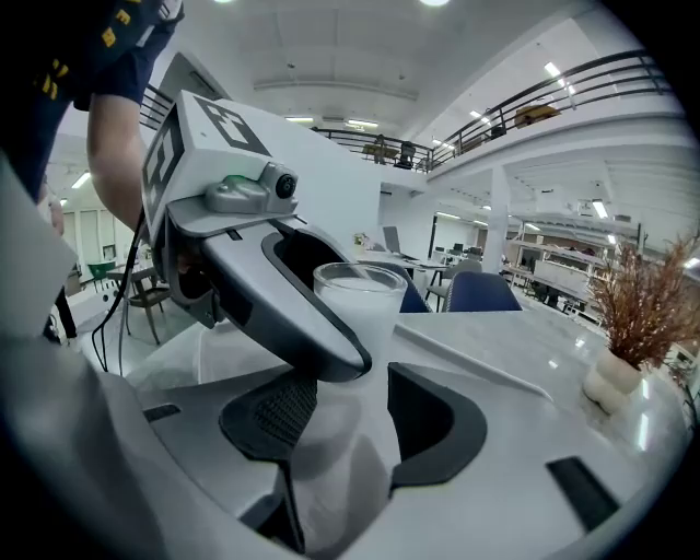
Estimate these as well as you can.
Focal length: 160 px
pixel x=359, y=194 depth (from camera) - 2677 millimetres
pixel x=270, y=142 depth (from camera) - 2116 millimetres
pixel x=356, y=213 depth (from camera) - 2795 millimetres
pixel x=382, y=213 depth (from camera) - 5093 millimetres
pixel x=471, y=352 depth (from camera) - 228 millimetres
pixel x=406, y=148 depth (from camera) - 3807 millimetres
